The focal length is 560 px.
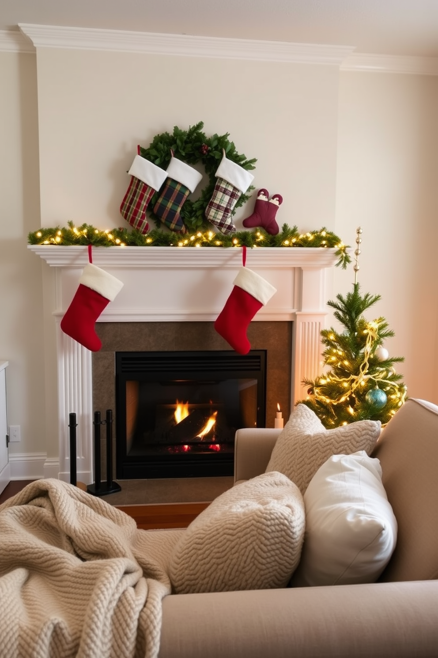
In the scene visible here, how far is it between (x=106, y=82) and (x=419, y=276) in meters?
2.13

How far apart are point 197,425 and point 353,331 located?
1117 millimetres

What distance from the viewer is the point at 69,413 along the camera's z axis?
3025 millimetres

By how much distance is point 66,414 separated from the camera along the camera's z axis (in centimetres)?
308

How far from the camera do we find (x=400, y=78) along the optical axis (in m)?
3.25

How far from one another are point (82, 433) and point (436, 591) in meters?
2.40

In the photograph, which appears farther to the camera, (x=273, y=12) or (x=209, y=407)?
(x=209, y=407)

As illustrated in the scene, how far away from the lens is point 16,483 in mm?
3209

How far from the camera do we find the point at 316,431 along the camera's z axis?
1.72m

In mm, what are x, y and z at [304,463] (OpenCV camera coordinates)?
(245, 384, 1594)

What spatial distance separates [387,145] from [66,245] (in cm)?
195

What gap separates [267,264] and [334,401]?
0.83 m

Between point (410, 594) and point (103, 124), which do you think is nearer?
point (410, 594)

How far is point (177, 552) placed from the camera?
1.19m

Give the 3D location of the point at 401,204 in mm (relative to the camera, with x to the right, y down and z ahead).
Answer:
(1103, -751, 3357)

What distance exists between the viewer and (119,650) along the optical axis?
0.92 m

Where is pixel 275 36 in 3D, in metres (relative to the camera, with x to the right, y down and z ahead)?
(0.30, -1.54, 2.93)

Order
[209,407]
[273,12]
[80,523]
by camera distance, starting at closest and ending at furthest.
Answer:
[80,523] < [273,12] < [209,407]

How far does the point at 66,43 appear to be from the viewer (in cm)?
288

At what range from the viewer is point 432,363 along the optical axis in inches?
138

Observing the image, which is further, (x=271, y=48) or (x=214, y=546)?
(x=271, y=48)

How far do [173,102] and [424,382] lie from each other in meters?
2.26

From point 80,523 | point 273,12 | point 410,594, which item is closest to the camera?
point 410,594
